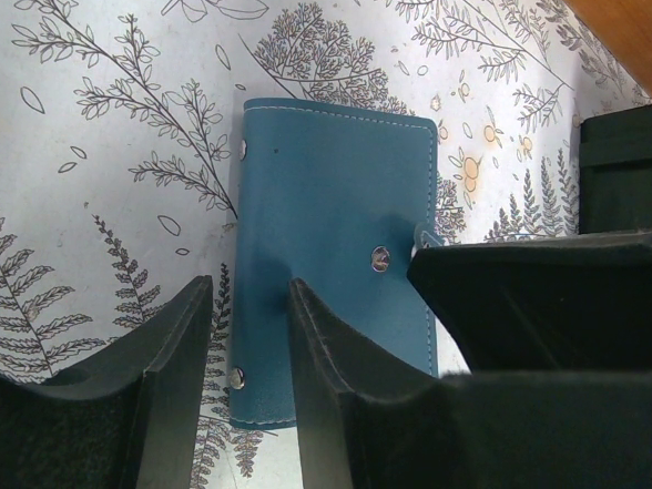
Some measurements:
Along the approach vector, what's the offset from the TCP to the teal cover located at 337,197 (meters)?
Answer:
Approximately 0.027 meters.
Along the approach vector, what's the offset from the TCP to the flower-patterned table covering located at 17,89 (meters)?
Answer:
Approximately 0.028 meters.
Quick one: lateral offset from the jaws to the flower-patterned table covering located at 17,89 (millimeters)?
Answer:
About 62 millimeters to the left.
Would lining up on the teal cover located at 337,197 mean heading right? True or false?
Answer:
True
